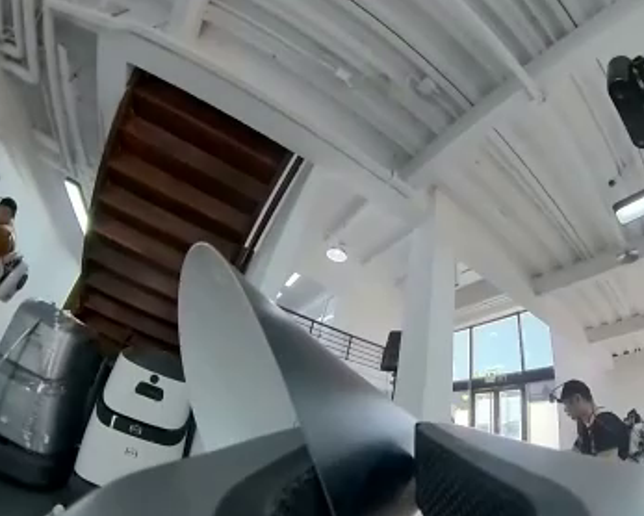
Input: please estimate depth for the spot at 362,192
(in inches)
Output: Approx. 74 in
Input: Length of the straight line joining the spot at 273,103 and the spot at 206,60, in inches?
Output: Approx. 18 in
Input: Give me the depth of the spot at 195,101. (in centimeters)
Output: Approx. 183 cm
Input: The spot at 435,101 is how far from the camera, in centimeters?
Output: Approx. 146 cm
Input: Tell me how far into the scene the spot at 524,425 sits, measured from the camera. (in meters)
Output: Approx. 4.70 m
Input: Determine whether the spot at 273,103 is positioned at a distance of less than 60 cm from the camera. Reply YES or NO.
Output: NO
